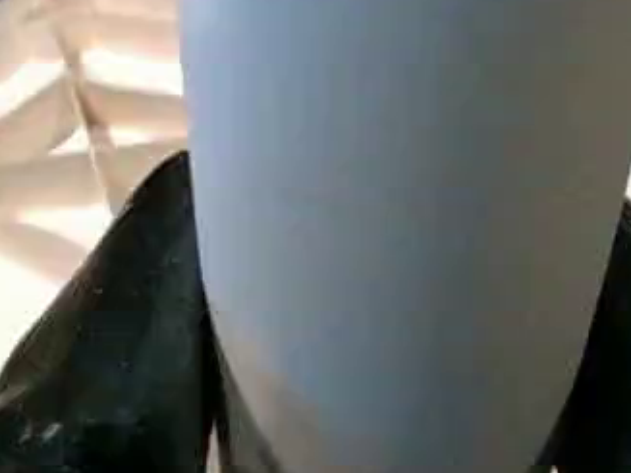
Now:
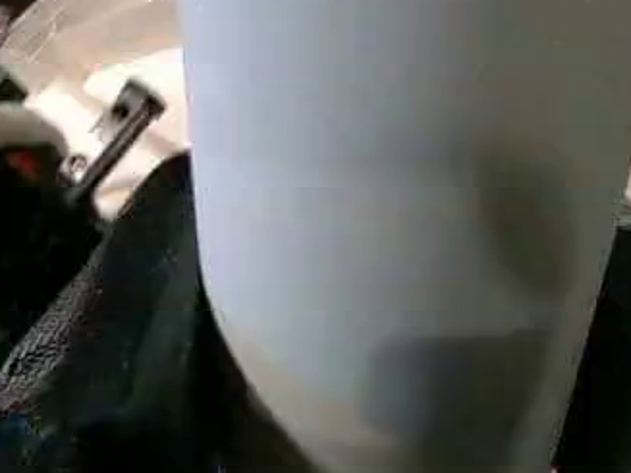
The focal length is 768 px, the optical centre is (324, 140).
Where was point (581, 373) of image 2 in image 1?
on the gripper
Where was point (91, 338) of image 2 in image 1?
on the gripper
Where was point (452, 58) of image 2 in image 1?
out of view
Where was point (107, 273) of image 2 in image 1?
on the gripper
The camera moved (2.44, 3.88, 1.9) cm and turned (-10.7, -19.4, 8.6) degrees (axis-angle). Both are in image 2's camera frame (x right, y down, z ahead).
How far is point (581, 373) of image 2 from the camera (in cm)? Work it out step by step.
Match in image 1: it moves with the camera, so can't triangulate
Estimated depth ≈ 7.4 cm
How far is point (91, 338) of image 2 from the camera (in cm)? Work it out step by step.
Match in image 1: it moves with the camera, so can't triangulate
Estimated depth ≈ 6.1 cm
